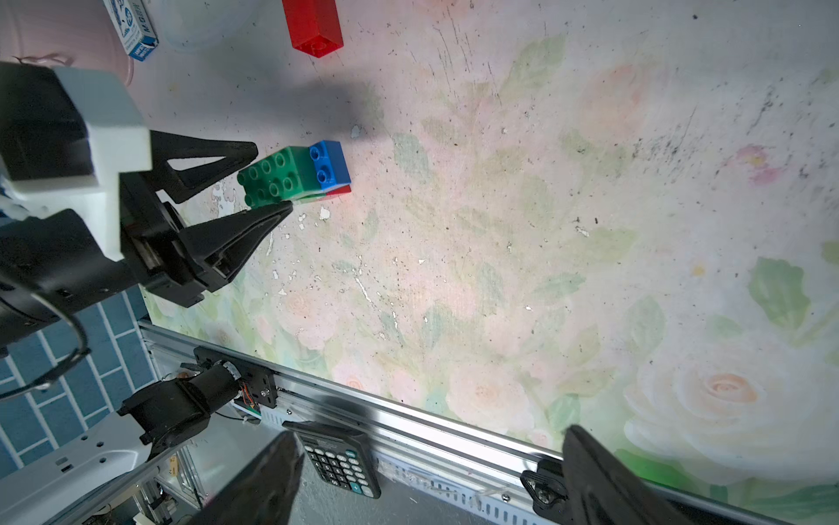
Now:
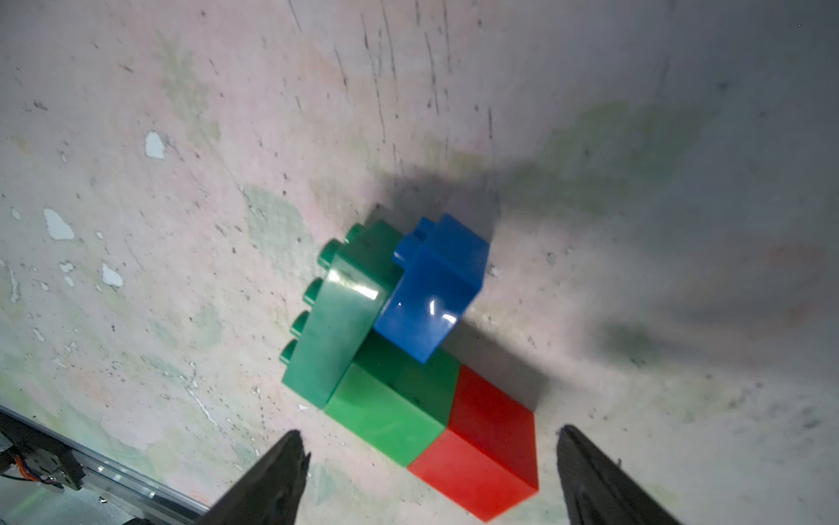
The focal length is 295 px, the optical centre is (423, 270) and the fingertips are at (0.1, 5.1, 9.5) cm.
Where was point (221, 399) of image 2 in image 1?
[374, 277]
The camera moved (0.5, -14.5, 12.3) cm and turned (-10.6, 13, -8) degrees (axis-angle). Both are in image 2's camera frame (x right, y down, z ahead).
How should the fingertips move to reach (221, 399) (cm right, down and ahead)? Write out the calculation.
Same point in image 1: (374, 277)
Lens distortion: small
Without the rotation = (374, 277) rotated by (10.6, -13, 8) degrees = (303, 208)
Shift in y = 208 − 399 = -191 px
Pixels from centre = 208 − 270 = -62 px
Depth = (focal length × move down − pixels from centre × move ahead) / shift = (295 × (-14.5) − (-62) × 12.3) / (-191) = (-4277.5 − (-762.6)) / (-191) = -3514.9 / (-191) = 18.4 cm
Right of the camera ≈ -12.7 cm
Down from the camera ≈ 7.5 cm
Offset = (right, down, depth) − fingertips = (-12.7, 7.5, 18.4) − (0.1, 5.1, 9.5) = (-12.8, 2.4, 8.9) cm
Is that point where the fingertips would close? no
